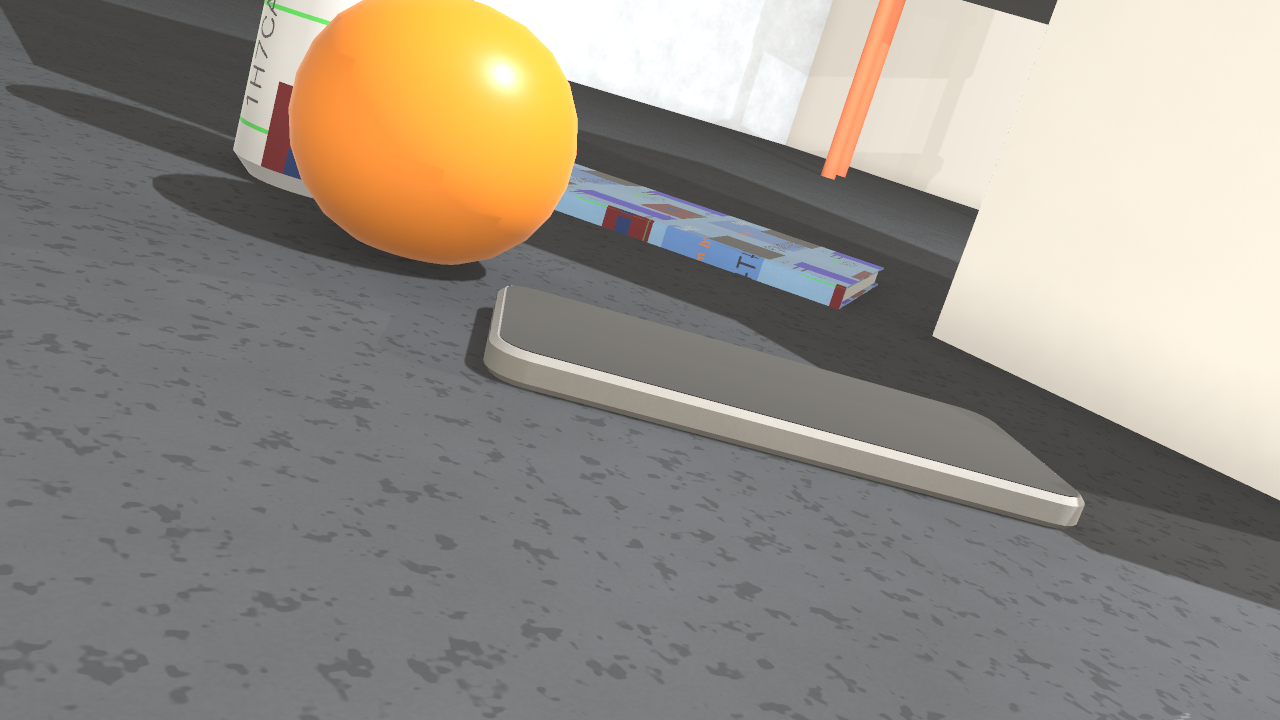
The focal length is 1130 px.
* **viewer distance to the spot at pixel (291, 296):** 25.9cm.
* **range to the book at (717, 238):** 53.1cm.
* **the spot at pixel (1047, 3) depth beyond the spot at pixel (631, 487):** 194.6cm.
